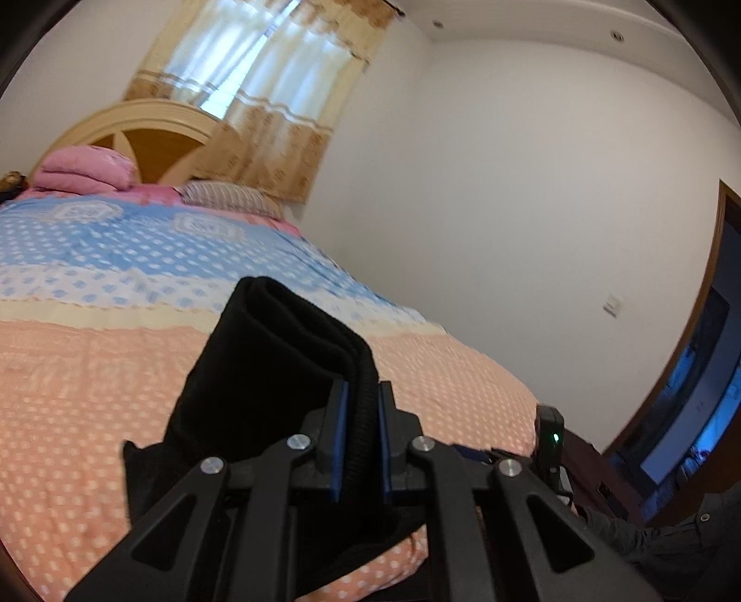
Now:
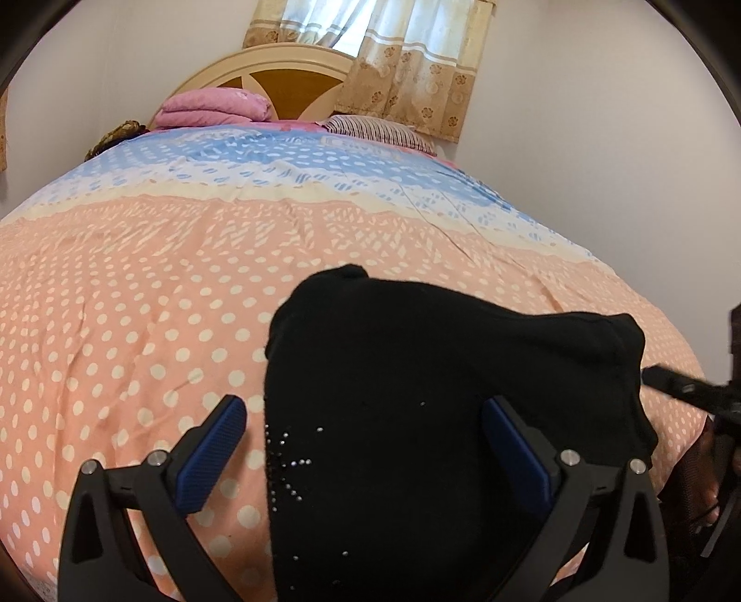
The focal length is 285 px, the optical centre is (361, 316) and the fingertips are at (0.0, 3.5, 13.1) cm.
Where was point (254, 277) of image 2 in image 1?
[134, 423]
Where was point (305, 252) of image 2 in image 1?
[161, 395]
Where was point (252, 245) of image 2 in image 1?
[125, 389]
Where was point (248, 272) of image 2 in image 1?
[129, 419]
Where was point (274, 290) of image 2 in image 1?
[149, 434]
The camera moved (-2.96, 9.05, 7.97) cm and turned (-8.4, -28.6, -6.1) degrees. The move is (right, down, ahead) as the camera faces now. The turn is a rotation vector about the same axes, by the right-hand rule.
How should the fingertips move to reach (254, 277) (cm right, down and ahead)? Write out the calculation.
Match in image 1: (134, 423)
Lens distortion: too large to triangulate
Depth ~ 22.5 cm
Right of the camera ~ -9.0 cm
Down from the camera ~ -3.2 cm
From the fingertips = (right, down, depth) - fingertips = (-9.0, -3.2, 22.5) - (0.0, 3.5, 13.1) = (-9.0, -6.7, 9.4) cm
Between the fingers? no
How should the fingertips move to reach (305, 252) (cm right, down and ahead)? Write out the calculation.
Match in image 1: (161, 395)
Lens distortion: too large to triangulate
Depth ~ 27.0 cm
Right of the camera ~ -5.5 cm
Down from the camera ~ -6.3 cm
From the fingertips = (right, down, depth) - fingertips = (-5.5, -6.3, 27.0) - (0.0, 3.5, 13.1) = (-5.5, -9.8, 13.9) cm
Between the fingers? no
